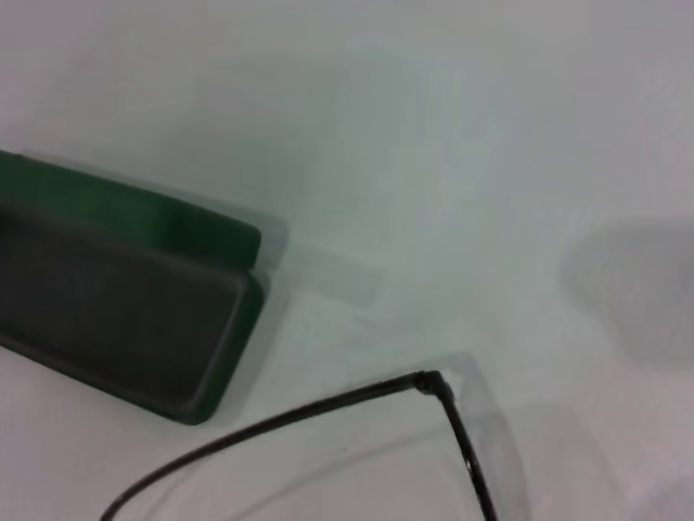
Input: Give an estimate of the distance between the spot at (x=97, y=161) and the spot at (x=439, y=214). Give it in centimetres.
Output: 17.1 cm.
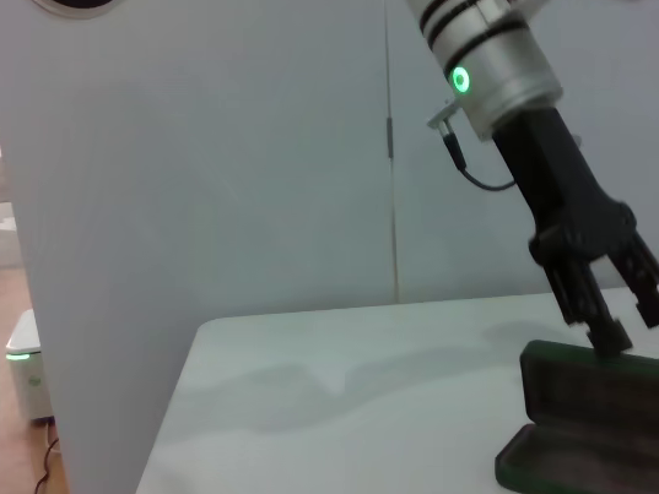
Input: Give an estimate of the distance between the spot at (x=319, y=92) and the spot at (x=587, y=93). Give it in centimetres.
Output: 28.1 cm.
